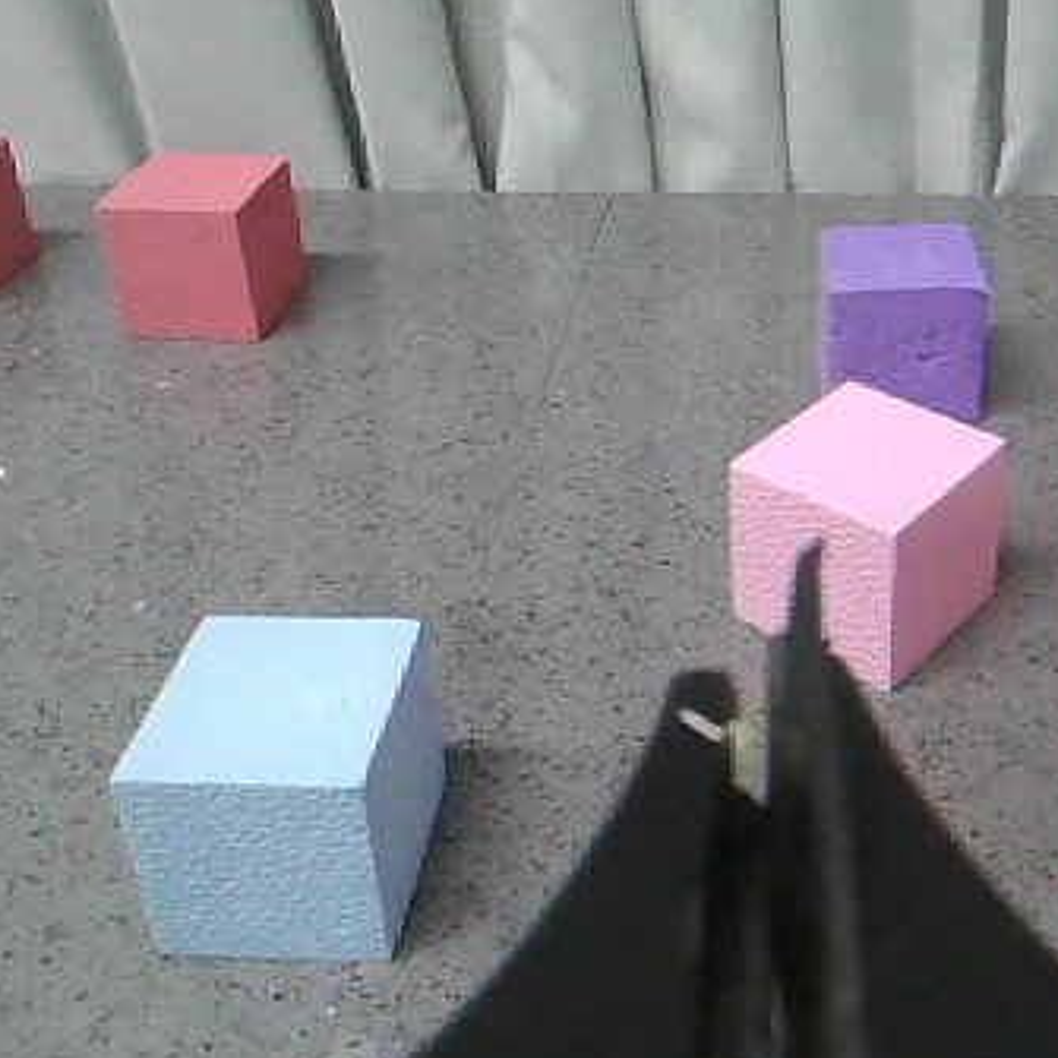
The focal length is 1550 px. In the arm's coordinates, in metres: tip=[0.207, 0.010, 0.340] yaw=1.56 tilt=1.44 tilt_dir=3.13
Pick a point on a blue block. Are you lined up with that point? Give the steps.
Blue block: pixel (279, 781)
Spot straight below the gripper: below the picture
Gap right in the picture ≈ -0.118 m
Gap up in the picture ≈ 0.184 m
Picture right, in the arm's axes = (cos(yaw), sin(yaw)) = (cos(1.56), sin(1.56)) = (0.011, 1.000)
Picture up, in the arm's axes = (-sin(yaw), cos(yaw)) = (-1.000, 0.011)
Move = gap right × picture right + gap up × picture up = -0.118 × (0.011, 1.000) + 0.184 × (-1.000, 0.011) = (-0.185, -0.116) m
New position = tip + move = (0.207, 0.010) + (-0.185, -0.116) = (0.022, -0.106) m
Distance to move = √((-0.185)² + (-0.116)²) = 0.218 m
Lined up (within 0.02 m)? 0.218 ≥ 0.02, so no
